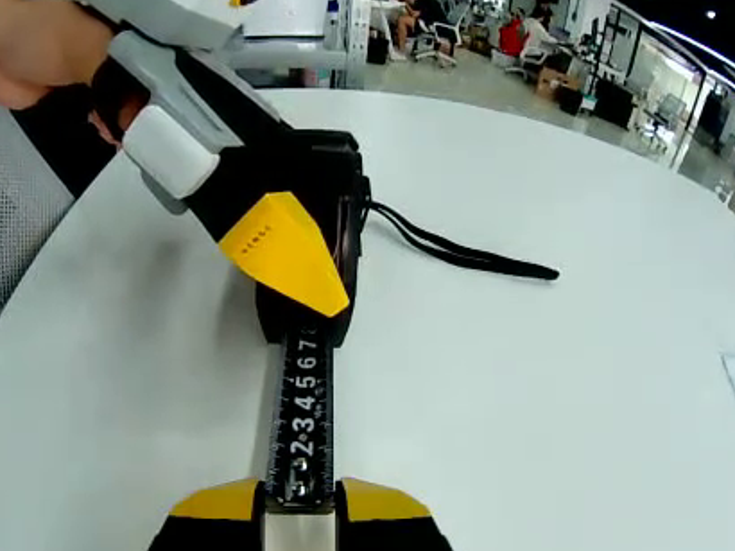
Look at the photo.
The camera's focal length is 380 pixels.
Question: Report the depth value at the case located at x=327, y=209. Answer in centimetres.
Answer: Close to 17.9 cm.

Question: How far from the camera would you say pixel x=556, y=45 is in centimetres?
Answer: 398.1 cm from the camera.

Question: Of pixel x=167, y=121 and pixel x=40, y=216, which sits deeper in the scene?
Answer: Pixel x=40, y=216 is more distant.

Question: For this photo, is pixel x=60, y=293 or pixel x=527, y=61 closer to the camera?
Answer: Going with pixel x=60, y=293.

